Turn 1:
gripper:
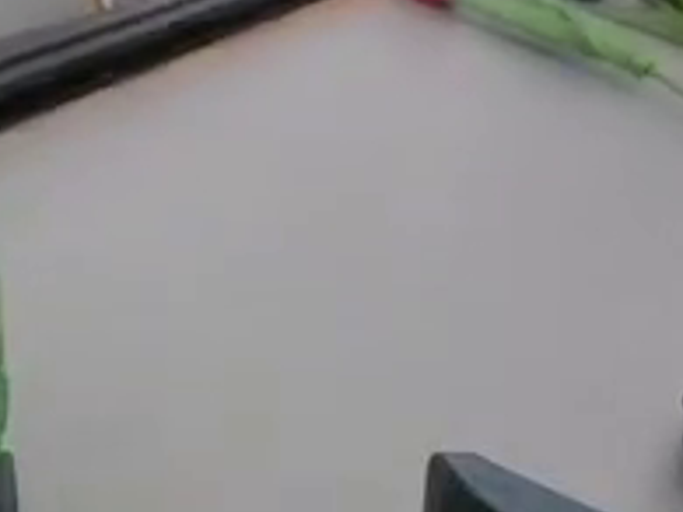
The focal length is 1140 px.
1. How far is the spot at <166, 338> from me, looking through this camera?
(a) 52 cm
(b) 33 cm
(b) 33 cm
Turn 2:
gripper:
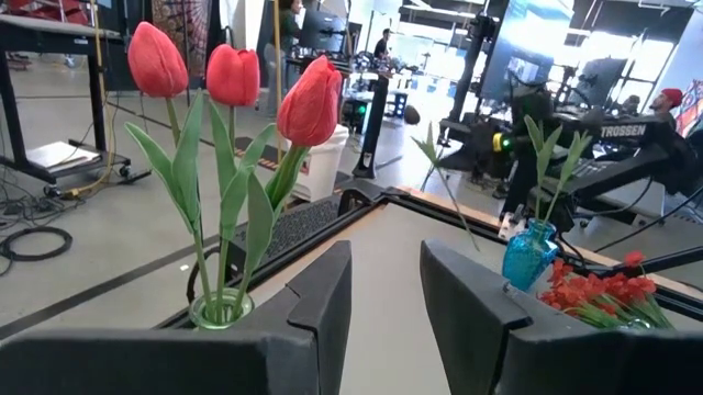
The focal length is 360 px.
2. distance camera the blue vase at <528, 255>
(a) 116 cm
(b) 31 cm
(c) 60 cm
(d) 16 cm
(c) 60 cm
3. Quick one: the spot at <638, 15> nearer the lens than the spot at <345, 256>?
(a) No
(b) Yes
(a) No
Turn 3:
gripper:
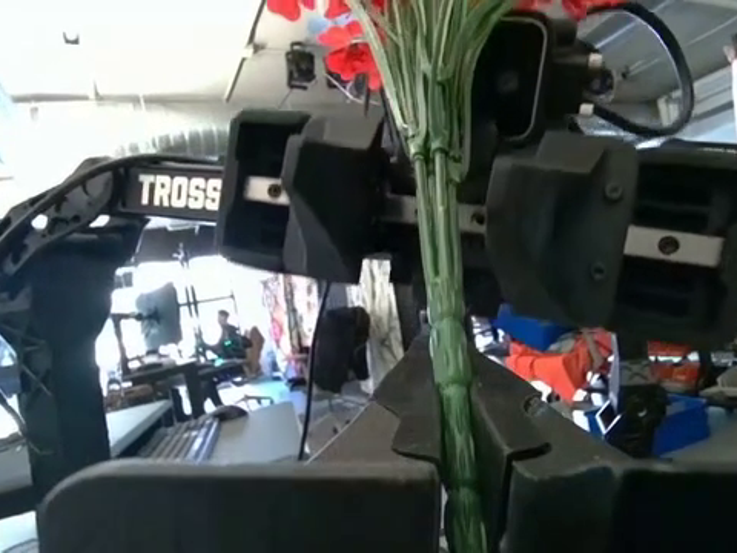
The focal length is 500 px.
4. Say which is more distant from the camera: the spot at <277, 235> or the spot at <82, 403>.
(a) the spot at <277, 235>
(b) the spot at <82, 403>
(b) the spot at <82, 403>
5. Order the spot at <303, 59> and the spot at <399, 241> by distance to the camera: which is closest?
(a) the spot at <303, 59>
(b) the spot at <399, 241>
(b) the spot at <399, 241>
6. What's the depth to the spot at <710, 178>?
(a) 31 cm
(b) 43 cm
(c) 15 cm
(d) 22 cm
(c) 15 cm
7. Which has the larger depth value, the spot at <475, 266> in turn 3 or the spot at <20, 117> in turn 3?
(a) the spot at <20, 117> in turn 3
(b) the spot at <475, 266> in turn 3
(a) the spot at <20, 117> in turn 3
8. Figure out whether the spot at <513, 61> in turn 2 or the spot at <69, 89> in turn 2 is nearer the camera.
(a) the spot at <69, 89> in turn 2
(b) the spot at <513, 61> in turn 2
(b) the spot at <513, 61> in turn 2
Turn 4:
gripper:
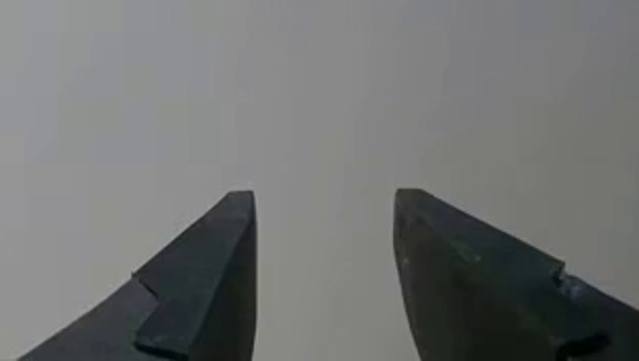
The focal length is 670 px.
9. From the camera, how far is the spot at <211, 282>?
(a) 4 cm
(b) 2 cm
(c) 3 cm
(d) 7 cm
(d) 7 cm
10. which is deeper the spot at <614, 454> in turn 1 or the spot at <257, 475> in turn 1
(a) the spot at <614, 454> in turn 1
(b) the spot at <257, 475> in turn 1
(a) the spot at <614, 454> in turn 1
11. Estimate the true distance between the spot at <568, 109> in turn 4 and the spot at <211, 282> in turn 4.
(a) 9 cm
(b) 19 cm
(b) 19 cm
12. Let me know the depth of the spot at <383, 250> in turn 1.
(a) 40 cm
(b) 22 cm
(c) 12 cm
(a) 40 cm
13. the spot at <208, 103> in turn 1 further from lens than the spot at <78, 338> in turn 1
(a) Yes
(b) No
(a) Yes
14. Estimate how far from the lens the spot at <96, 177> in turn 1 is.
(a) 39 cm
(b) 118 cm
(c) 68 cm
(a) 39 cm
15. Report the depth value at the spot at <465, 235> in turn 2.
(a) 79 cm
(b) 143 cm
(a) 79 cm
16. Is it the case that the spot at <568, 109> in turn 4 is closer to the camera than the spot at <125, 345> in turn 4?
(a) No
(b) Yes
(a) No
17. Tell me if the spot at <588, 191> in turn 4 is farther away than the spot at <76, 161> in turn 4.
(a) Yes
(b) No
(b) No
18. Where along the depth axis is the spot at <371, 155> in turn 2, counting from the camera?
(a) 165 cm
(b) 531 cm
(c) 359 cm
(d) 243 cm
(c) 359 cm
